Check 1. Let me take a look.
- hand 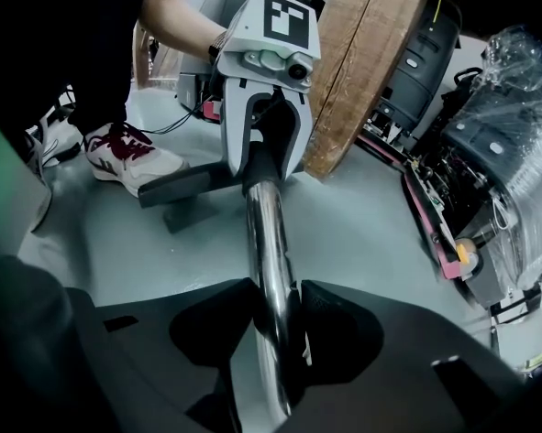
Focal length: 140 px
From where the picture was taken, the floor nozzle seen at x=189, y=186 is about 0.128 m away.
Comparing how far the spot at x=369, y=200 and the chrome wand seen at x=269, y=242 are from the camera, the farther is the spot at x=369, y=200.
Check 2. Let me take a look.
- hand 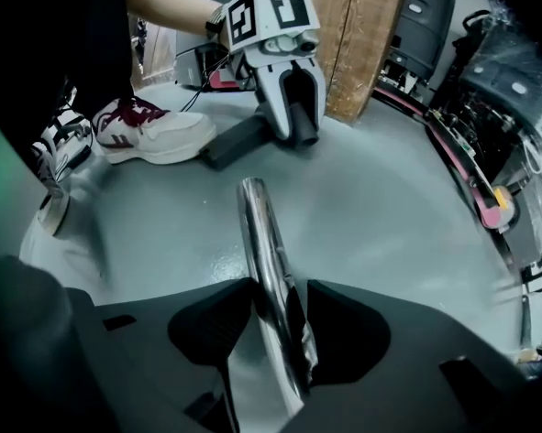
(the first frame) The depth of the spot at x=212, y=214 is 0.208 m.
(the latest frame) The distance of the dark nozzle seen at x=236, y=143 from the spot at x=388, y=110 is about 0.691 m.
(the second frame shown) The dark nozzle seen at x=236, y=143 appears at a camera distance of 0.167 m.
